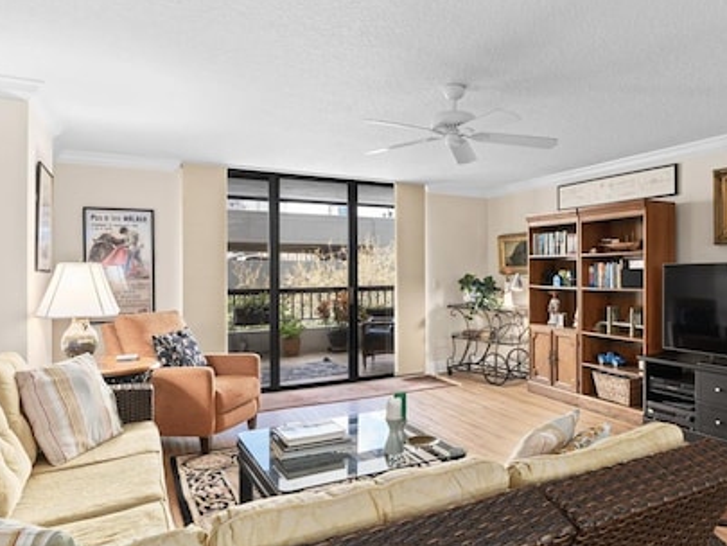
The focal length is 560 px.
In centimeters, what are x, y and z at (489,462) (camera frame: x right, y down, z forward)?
(31, 46, 133)

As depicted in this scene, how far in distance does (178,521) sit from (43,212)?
2433 millimetres

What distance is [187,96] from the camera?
3602 millimetres

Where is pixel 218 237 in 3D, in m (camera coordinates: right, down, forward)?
(-1.42, -0.35, 5.94)

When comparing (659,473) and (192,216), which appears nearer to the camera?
(659,473)

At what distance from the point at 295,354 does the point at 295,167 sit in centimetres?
205

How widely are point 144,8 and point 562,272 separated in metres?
4.63

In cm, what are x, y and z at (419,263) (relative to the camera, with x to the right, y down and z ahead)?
(70, -12, 688)

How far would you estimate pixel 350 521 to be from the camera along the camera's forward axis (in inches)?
44.9

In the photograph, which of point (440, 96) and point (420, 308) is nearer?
point (440, 96)

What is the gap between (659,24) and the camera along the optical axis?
7.56ft

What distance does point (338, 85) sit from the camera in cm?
328

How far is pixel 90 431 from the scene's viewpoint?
2.94 m

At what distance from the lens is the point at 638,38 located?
8.07ft

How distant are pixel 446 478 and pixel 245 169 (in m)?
5.23

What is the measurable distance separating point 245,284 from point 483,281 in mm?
2768

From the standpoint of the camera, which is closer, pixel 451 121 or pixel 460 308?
pixel 451 121

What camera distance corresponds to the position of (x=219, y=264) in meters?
5.94

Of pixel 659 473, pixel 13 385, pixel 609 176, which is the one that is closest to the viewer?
pixel 659 473

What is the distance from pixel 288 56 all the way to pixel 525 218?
4.29 m

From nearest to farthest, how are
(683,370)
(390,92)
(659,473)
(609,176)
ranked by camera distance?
(659,473) < (390,92) < (683,370) < (609,176)

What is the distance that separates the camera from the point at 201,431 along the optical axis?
4055 millimetres

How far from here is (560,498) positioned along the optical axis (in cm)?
123
